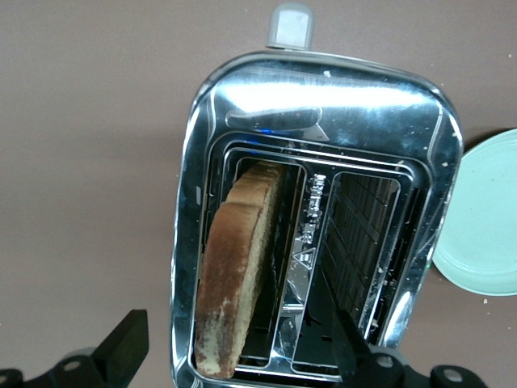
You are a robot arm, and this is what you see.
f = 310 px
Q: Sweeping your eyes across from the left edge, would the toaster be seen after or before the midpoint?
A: after
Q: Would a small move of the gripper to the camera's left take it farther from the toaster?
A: yes
